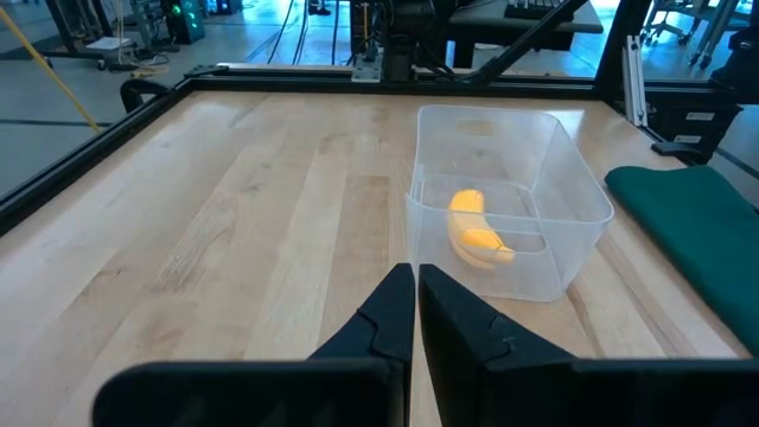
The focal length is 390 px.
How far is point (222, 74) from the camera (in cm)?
69.4
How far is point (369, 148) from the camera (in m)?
0.49
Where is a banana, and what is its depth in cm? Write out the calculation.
Position in the image: (478, 244)
Edge pixels: (452, 244), (487, 224)
Size in pixels = sqrt((487 - 452)^2 + (244 - 224)^2) = 40 px
True size ≈ 3.0 cm
Distance from the camera = focal length * true size / size in pixels = 390 * 3.0 / 40 = 29.2 cm
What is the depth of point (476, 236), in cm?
26.7
